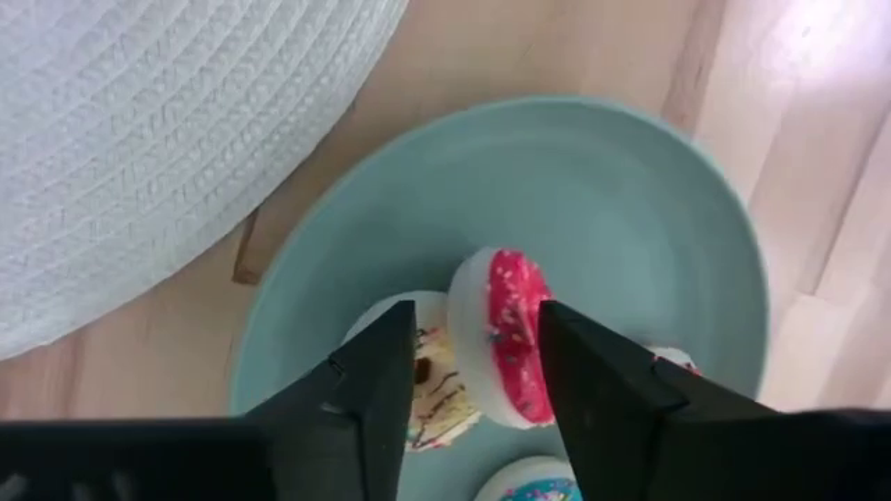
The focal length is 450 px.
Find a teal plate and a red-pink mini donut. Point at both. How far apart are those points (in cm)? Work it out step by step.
Teal plate: pixel (613, 195), depth ≈ 14.7 cm
Red-pink mini donut: pixel (508, 333), depth ≈ 11.1 cm
Gap across the image ≈ 5.5 cm
Depth gap = 14.7 − 11.1 = 3.6 cm
Total distance = √(gap across the image² + depth gap²) = √(5.5² + 3.6²) = 6.6 cm
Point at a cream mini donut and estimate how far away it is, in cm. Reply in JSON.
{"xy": [432, 376], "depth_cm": 12.6}
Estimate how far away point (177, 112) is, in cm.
11.4
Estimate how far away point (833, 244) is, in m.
0.193
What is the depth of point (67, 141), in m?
0.108
